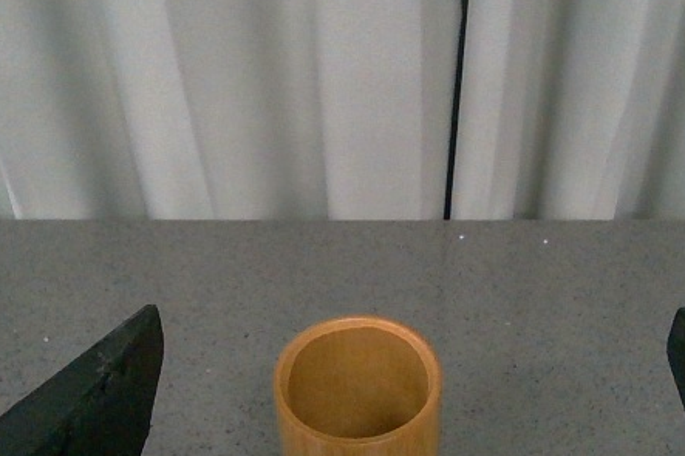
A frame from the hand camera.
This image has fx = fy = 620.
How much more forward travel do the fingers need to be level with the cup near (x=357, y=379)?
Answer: 16.1 centimeters
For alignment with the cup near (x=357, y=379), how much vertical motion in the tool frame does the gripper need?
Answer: 18.9 centimeters down
